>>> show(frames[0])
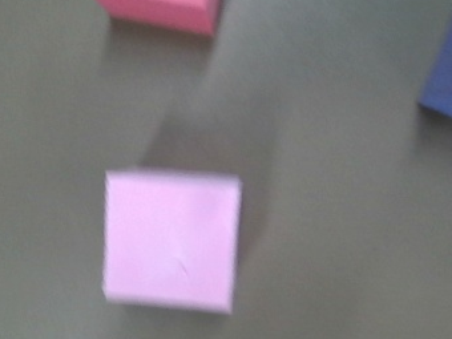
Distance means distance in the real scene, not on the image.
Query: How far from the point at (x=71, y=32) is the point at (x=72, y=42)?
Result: approximately 0.5 cm
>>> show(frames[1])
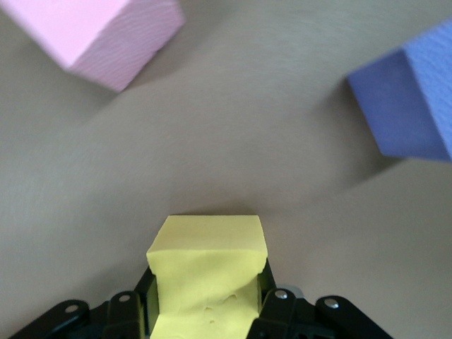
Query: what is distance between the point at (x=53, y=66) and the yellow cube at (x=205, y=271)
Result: approximately 16.2 cm
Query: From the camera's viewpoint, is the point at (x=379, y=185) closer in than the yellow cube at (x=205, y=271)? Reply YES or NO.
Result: NO
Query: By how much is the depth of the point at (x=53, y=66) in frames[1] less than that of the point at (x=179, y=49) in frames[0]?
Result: 12.1 cm
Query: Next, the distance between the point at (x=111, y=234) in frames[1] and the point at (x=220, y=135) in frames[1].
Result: approximately 10.3 cm
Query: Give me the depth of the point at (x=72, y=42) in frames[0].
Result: approximately 30.0 cm
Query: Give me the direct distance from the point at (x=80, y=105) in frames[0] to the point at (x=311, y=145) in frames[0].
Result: approximately 13.5 cm
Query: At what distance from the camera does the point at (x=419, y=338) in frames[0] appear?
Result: approximately 30.1 cm
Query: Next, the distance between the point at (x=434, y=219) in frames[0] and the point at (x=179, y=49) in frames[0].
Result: approximately 17.8 cm
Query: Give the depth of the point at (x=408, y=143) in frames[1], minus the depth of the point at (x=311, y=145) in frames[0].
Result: -15.0 cm
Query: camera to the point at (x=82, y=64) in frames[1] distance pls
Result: approximately 12.5 cm
